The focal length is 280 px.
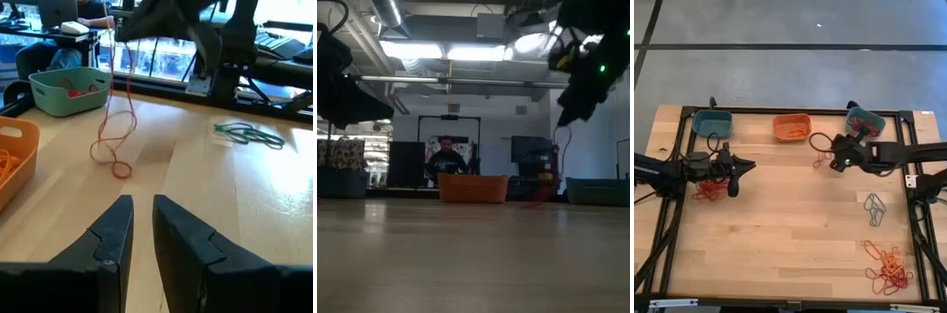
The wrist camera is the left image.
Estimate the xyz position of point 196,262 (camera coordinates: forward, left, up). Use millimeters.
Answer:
(63, -9, -23)

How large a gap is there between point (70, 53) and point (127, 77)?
63.11 inches

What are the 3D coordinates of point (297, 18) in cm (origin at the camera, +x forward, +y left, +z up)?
(247.2, -112.6, 112.1)

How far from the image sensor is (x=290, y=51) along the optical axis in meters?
0.918

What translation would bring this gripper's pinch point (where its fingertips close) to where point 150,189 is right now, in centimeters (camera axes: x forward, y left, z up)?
(24.2, 0.3, -2.1)

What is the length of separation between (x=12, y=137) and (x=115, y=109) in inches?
10.20

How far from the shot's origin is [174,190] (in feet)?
1.176

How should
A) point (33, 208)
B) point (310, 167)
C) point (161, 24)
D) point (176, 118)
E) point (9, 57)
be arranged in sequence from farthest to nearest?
point (9, 57) > point (176, 118) > point (310, 167) > point (161, 24) > point (33, 208)

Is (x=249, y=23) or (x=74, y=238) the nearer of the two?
(x=74, y=238)

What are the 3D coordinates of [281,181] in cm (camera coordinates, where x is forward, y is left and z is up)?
(41.7, -17.0, -3.5)

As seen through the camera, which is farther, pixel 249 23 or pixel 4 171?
pixel 249 23

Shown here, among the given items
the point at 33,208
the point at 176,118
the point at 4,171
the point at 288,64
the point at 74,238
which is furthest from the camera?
the point at 288,64

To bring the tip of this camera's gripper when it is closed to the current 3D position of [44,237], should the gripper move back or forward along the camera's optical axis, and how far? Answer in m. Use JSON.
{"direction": "forward", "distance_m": 0.150}

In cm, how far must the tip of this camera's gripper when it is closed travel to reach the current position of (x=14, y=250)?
19.2

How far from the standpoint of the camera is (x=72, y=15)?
189.5cm

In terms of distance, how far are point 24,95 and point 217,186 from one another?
394mm

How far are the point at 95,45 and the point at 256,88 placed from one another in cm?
172.6

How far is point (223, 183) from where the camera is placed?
38.9cm

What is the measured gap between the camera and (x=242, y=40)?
1.901 feet

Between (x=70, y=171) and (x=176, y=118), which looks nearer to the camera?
(x=70, y=171)

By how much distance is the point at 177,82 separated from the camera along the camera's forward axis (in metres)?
0.723

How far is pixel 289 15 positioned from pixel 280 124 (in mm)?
2320

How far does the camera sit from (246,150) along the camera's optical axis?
19.05 inches

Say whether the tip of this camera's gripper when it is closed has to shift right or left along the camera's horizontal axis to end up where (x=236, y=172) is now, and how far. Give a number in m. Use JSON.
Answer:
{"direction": "right", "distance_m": 0.118}

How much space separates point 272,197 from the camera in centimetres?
37.8

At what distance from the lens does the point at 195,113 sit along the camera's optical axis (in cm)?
60.3
